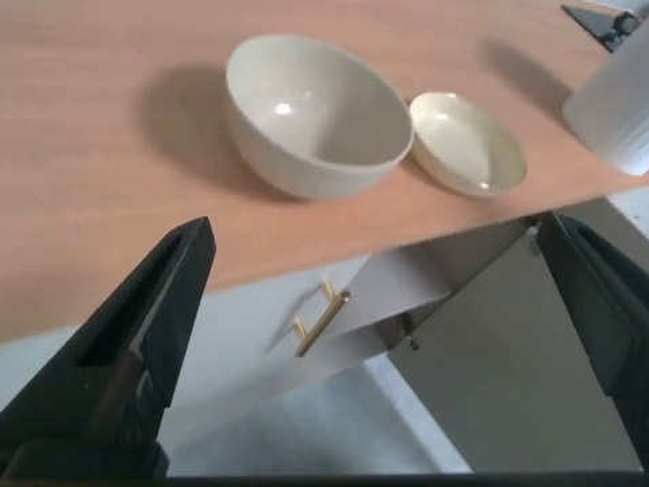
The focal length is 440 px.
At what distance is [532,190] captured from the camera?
0.450 meters

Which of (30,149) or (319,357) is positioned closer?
(30,149)

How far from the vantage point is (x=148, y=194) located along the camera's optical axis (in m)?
0.288

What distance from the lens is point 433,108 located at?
1.498 ft

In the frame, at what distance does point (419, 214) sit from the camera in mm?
368

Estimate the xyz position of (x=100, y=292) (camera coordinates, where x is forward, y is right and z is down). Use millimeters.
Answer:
(243, -121, 27)

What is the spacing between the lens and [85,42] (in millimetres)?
345

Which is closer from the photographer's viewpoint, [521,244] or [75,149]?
[75,149]

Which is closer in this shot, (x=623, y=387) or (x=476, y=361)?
(x=623, y=387)

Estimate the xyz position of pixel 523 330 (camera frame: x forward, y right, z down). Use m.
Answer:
(0.763, 0.356, 0.155)

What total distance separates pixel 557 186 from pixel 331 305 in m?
0.283

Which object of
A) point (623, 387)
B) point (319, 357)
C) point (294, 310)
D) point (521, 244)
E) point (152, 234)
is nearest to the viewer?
point (623, 387)

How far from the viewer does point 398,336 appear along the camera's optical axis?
103.8cm

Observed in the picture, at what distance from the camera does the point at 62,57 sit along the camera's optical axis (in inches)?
12.95

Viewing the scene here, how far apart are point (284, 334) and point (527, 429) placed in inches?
23.94

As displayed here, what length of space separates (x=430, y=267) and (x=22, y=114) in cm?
67.4

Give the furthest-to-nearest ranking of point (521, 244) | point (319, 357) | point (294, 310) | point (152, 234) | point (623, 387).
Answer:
point (319, 357), point (521, 244), point (294, 310), point (152, 234), point (623, 387)

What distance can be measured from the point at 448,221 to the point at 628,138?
1.039 ft

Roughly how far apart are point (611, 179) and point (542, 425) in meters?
0.498

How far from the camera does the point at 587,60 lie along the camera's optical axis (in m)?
0.747

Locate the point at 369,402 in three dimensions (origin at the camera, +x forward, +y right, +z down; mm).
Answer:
(1106, 116, 403)

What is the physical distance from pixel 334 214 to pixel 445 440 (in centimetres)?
100.1

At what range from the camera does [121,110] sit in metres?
0.322
